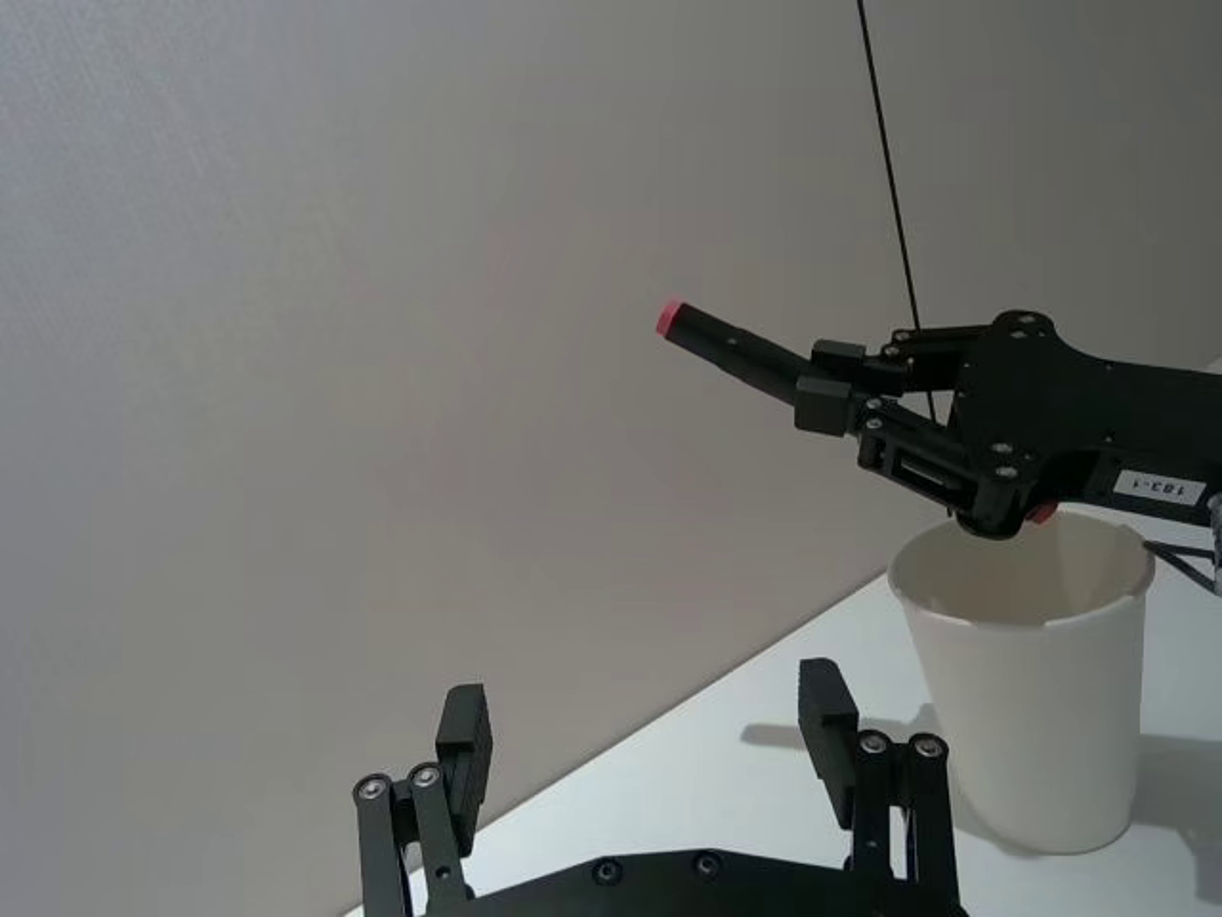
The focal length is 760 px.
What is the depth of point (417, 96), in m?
0.330
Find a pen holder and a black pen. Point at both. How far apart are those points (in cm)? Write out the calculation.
Pen holder: pixel (1030, 707), depth: about 25.4 cm
Black pen: pixel (737, 348), depth: about 25.0 cm
Gap across the image: about 15.8 cm
Depth gap = 25.4 - 25.0 = 0.4 cm
Distance = sqrt(gap across the image^2 + depth gap^2) = sqrt(15.8^2 + 0.4^2) = 15.8 cm
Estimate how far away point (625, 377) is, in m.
0.394
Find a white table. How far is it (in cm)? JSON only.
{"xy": [709, 763], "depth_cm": 38.3}
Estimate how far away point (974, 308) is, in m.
0.512
